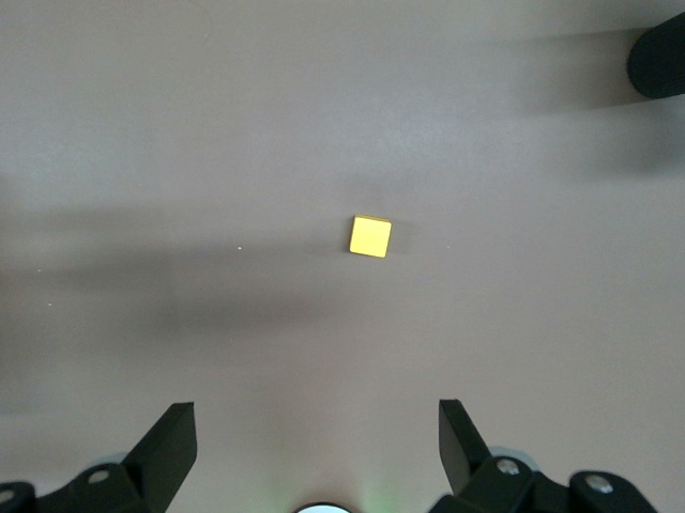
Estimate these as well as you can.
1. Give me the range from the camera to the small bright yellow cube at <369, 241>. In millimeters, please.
about 570 millimeters
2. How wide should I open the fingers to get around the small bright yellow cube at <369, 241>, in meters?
about 0.050 meters
